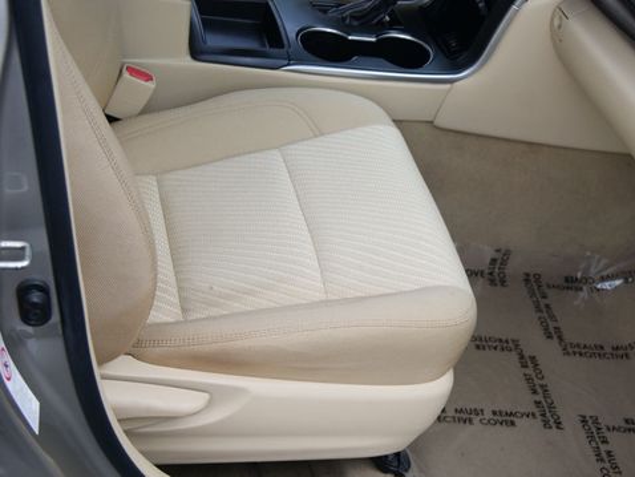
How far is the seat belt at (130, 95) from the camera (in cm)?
153.4
